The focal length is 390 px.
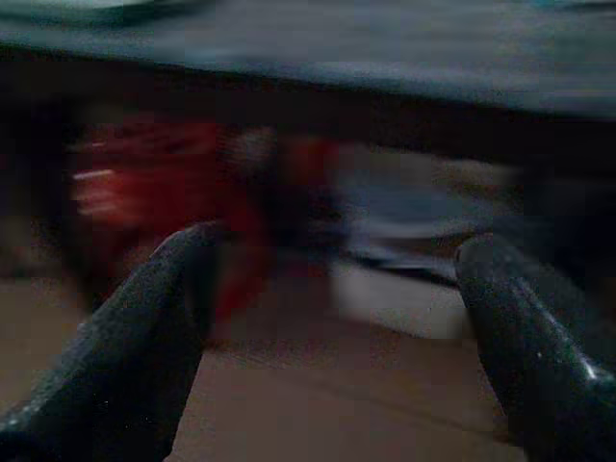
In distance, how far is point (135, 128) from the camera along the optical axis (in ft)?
2.651

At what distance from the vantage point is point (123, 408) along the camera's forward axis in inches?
2.38

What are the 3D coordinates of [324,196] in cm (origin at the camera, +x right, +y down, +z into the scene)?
(3.9, -6.9, 94.9)

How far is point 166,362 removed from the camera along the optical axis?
0.070 metres

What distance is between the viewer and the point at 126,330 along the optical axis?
2.45 inches

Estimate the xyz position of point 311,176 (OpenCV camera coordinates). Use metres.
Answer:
(0.006, -0.114, 0.915)

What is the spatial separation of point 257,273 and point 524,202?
62.2 centimetres

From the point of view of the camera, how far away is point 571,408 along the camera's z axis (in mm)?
60

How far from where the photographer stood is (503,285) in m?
0.077

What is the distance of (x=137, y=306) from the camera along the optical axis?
2.59 inches

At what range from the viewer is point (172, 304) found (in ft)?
0.232

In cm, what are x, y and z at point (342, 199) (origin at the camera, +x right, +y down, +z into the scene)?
(7.5, -5.8, 87.7)

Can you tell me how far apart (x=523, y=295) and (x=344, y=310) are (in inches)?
39.28

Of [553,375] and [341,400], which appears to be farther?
[341,400]

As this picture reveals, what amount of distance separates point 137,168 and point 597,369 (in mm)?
891

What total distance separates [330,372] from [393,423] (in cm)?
17.1

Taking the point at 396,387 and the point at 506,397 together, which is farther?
the point at 396,387

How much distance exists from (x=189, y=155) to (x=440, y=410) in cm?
76.5

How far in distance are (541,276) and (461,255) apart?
0.024 metres

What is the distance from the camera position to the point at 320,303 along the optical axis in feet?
3.507

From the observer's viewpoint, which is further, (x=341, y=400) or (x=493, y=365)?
(x=341, y=400)
